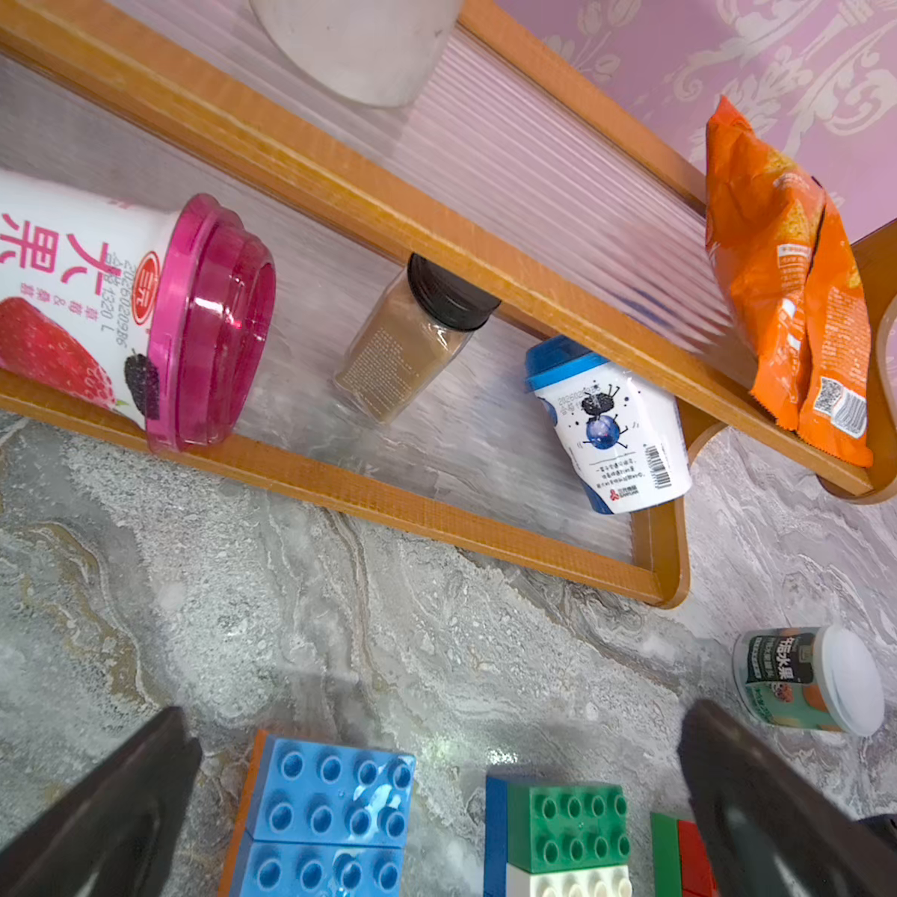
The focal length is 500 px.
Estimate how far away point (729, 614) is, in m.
0.42
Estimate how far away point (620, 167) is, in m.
0.25
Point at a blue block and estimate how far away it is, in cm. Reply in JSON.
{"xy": [327, 814], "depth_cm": 19.8}
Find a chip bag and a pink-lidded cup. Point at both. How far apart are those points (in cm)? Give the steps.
Chip bag: pixel (791, 294), depth: about 20.6 cm
Pink-lidded cup: pixel (78, 303), depth: about 17.3 cm
Gap across the image: about 26.9 cm
Depth gap = 20.6 - 17.3 = 3.3 cm
Total distance = sqrt(gap across the image^2 + depth gap^2) = sqrt(26.9^2 + 3.3^2) = 27.1 cm
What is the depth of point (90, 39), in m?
0.12
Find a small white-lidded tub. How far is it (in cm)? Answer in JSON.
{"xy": [807, 683], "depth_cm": 35.5}
